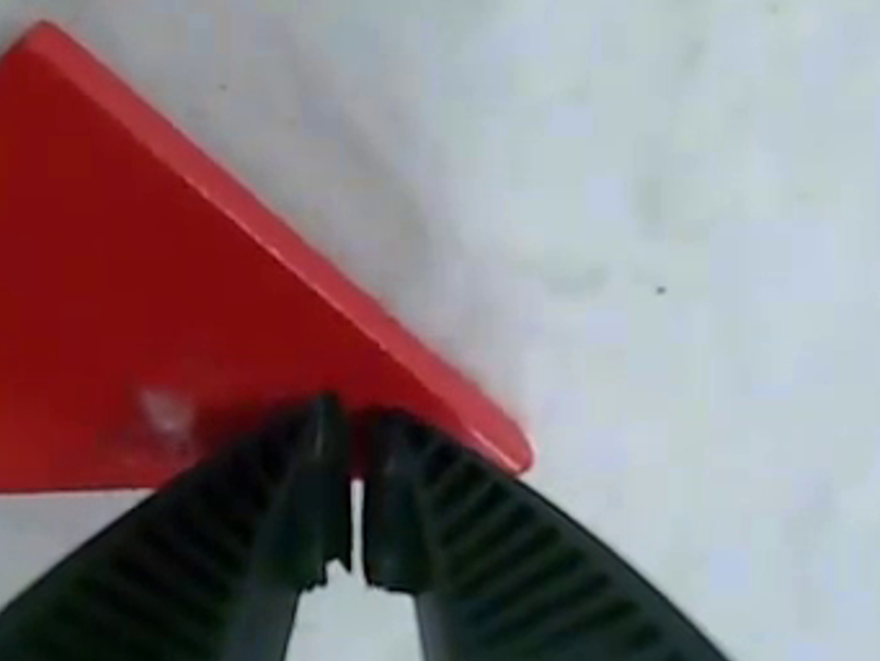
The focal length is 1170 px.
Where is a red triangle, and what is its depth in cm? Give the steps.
Pixel: (65, 305)
Opposite edges: (61, 31), (83, 490)
Size in the image = sqrt((83 - 61)**2 + (490 - 31)**2) = 460 px
True size ~ 4.9 cm
Distance from the camera = focal length * true size / size in the image = 1170 * 4.9 / 460 = 12.5 cm
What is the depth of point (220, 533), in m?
0.104
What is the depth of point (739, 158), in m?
0.123
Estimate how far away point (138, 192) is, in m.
0.116
